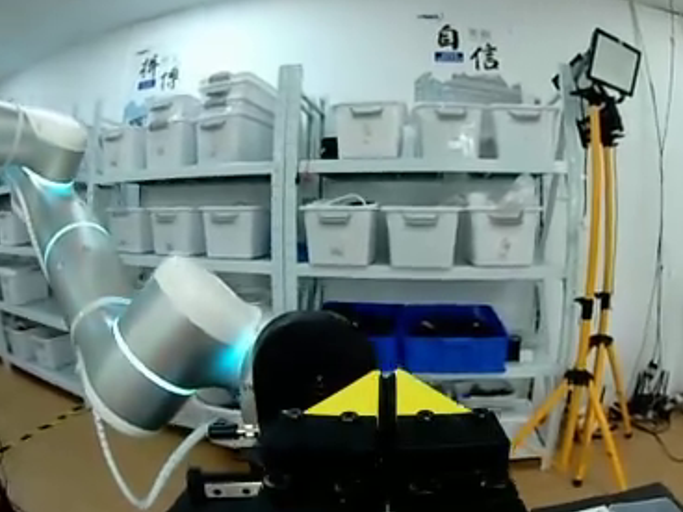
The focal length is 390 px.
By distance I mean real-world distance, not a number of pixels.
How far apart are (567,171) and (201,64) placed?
2.191 meters

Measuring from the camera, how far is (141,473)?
1432mm

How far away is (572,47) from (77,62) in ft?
12.067

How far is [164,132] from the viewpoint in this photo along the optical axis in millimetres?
1687

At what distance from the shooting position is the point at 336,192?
76.56 inches

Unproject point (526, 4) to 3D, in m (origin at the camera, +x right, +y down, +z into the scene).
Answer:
(1.057, -1.496, 1.782)

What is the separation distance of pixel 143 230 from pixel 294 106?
0.995 meters

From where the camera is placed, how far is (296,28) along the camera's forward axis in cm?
205.6

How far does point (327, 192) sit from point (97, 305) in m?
1.671

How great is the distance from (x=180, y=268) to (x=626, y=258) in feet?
7.493

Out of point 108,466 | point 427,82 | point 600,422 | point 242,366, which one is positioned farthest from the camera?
point 427,82

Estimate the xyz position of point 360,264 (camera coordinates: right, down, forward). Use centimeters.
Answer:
(7.5, 3.2, 151.2)

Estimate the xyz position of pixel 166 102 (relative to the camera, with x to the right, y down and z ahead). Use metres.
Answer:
(-0.887, -0.731, 1.693)

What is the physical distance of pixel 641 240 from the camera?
176.9 cm

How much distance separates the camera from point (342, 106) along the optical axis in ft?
4.873

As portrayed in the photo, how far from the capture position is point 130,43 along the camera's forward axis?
7.535ft

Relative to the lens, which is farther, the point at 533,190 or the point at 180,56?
the point at 180,56

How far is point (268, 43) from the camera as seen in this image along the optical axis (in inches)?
82.50

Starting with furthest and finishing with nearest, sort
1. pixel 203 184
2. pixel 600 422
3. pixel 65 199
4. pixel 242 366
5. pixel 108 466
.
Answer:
pixel 203 184, pixel 108 466, pixel 600 422, pixel 65 199, pixel 242 366

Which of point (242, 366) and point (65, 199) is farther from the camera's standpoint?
point (65, 199)

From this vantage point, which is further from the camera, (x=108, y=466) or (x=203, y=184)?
(x=203, y=184)

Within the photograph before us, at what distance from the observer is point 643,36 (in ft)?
5.355

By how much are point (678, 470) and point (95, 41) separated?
4.675 meters
